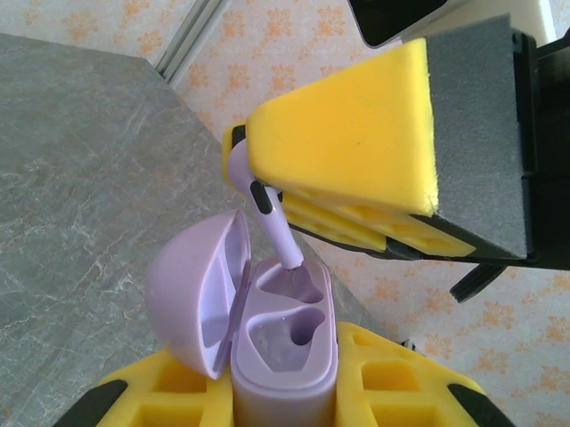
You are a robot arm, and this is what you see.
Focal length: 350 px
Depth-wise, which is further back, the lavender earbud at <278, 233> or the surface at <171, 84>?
the surface at <171, 84>
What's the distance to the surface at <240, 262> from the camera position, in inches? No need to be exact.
3 in
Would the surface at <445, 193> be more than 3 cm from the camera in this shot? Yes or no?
yes
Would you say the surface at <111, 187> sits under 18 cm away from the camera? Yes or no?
no
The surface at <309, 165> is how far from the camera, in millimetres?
72 mm
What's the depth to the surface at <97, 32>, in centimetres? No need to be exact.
56 cm
